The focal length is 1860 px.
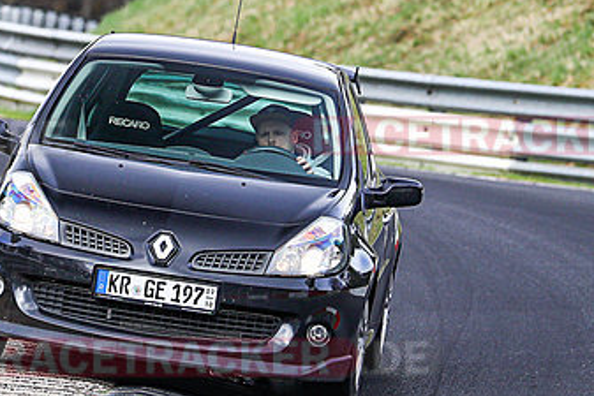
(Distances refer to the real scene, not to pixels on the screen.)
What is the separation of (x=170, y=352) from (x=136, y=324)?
0.21m

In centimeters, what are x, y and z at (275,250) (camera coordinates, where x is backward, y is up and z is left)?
(-848, -24, 10)

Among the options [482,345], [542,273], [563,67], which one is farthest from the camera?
[563,67]

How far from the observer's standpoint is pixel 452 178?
19.8 metres

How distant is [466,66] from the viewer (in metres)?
27.3

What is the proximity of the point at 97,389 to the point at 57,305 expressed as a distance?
16.7 inches

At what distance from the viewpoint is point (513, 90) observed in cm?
2141

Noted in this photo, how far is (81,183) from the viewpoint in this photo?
868 cm

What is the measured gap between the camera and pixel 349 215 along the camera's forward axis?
8.93 m

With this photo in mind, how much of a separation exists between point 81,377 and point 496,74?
18519mm

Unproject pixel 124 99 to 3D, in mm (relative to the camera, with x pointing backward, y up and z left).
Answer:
(-9525, 506, 885)

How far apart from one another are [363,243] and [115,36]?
204 centimetres

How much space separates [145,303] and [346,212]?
1.17 metres

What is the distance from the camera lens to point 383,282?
9604 mm

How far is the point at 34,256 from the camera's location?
8.41 meters

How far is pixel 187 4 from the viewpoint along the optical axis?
114 ft

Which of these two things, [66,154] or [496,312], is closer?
[66,154]

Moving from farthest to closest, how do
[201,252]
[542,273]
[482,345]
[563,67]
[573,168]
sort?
[563,67], [573,168], [542,273], [482,345], [201,252]

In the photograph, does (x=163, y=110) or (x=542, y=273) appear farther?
(x=542, y=273)

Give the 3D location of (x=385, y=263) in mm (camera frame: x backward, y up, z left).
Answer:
(-9658, -336, -453)

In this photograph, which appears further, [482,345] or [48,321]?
[482,345]

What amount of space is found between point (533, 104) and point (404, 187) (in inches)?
481

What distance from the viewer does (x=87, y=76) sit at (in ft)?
31.8
